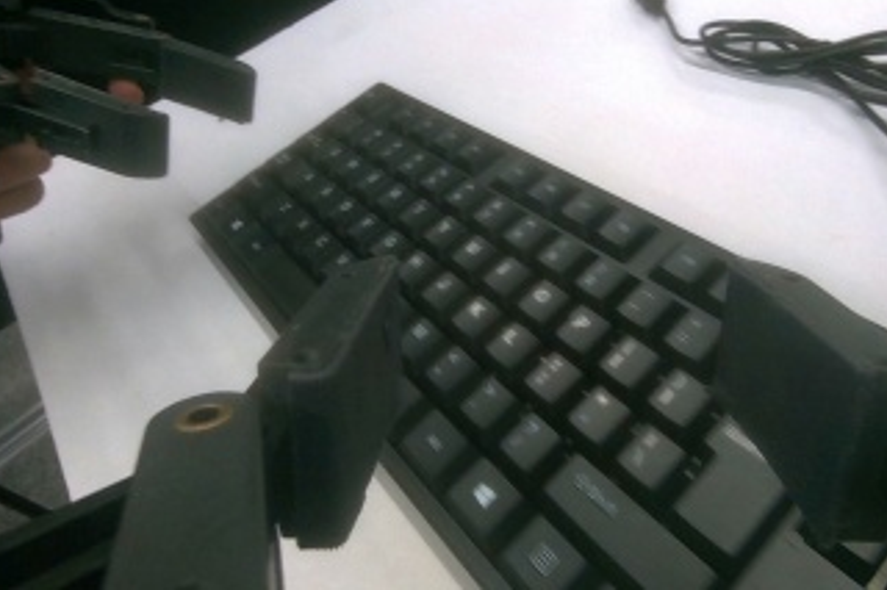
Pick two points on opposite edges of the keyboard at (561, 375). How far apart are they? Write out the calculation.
True size: about 12.7 cm
Opposite edges: (411, 496), (720, 249)
Size in the image = sqrt((720 - 411)^2 + (496 - 249)^2) = 396 px
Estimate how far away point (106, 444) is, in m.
0.24
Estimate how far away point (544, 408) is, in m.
0.18
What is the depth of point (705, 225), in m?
0.24
